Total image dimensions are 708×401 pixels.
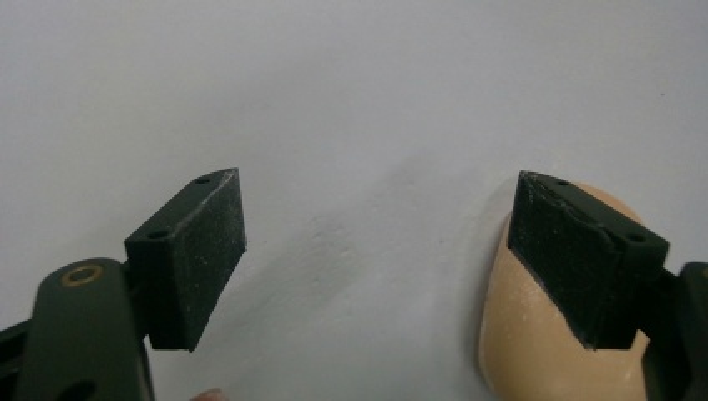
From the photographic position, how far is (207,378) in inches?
4.77

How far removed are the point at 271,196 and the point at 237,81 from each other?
6.0cm

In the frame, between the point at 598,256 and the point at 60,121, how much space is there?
0.19 metres

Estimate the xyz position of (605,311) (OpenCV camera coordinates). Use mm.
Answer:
(50, 22, 72)

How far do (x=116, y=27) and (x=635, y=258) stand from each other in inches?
8.48

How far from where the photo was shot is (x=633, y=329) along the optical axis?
7.2 cm

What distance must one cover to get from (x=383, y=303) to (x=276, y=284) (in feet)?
0.13

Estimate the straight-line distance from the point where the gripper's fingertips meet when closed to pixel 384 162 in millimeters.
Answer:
54

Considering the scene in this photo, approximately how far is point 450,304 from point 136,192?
0.13 metres

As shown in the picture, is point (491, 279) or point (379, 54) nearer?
point (491, 279)

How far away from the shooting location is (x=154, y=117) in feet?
0.51

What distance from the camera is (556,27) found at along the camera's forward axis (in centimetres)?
20.6

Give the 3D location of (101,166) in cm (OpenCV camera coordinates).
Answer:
(-10.1, -1.4, 14.4)

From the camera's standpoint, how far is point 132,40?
0.17 m

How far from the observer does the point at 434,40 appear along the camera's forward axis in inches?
7.50

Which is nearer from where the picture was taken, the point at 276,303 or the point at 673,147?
the point at 276,303

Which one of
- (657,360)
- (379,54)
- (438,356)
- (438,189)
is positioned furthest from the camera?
(379,54)

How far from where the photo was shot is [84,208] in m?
0.14

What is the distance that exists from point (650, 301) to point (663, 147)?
0.517ft

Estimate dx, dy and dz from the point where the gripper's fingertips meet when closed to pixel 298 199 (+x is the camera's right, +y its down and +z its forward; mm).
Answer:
(-28, 4, 41)

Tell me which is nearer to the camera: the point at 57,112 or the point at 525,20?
the point at 57,112

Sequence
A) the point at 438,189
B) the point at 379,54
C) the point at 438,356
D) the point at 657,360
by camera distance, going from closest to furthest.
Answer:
the point at 657,360, the point at 438,356, the point at 438,189, the point at 379,54

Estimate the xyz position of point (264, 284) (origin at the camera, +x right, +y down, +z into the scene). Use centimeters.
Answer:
(-3.3, 3.1, 13.5)

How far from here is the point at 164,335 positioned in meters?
0.07

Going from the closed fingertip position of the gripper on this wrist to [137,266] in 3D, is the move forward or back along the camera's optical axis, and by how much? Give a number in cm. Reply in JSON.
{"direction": "back", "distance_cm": 3.8}

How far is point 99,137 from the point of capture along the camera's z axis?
0.486 ft

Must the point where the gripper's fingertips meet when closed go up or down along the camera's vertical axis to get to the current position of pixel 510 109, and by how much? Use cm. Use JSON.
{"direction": "up", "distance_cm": 4.1}
